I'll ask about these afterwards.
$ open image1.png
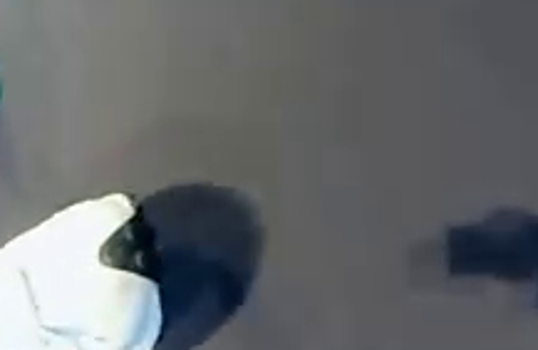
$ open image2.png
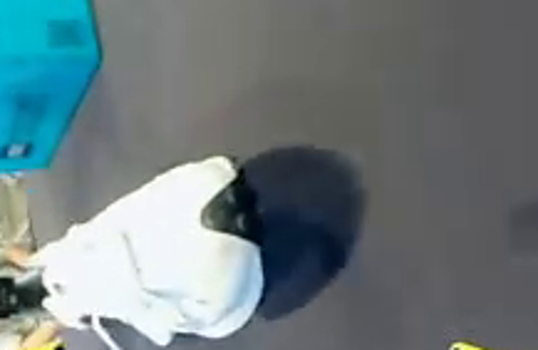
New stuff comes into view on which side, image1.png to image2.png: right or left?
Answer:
left
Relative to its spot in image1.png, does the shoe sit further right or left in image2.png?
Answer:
right
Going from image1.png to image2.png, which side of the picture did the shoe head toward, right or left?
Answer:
right
